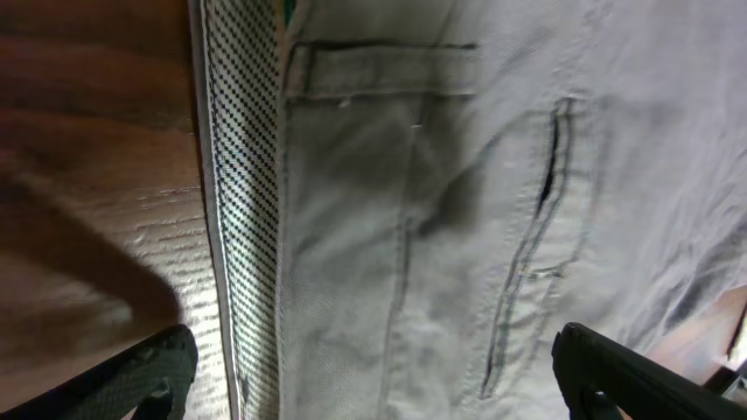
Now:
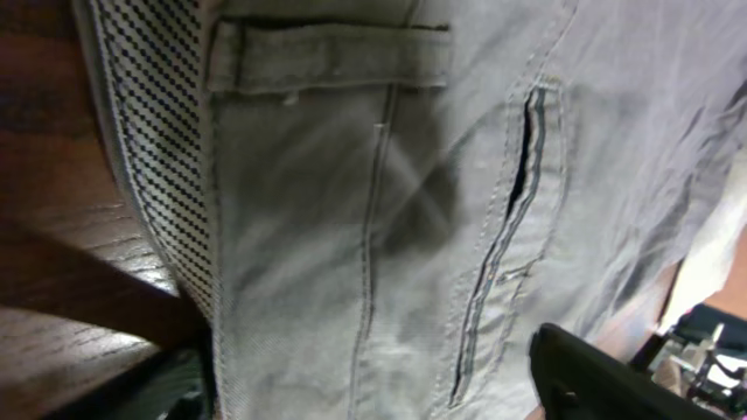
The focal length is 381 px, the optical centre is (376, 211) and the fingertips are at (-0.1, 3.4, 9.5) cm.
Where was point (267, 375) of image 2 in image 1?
[315, 328]
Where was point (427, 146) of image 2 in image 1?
[457, 146]
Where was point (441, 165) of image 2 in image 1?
[470, 163]
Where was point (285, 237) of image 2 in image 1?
[335, 214]
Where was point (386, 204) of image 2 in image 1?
[422, 194]
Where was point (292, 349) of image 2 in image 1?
[336, 309]
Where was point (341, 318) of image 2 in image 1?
[378, 289]
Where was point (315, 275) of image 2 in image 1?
[358, 249]
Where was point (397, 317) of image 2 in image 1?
[427, 295]
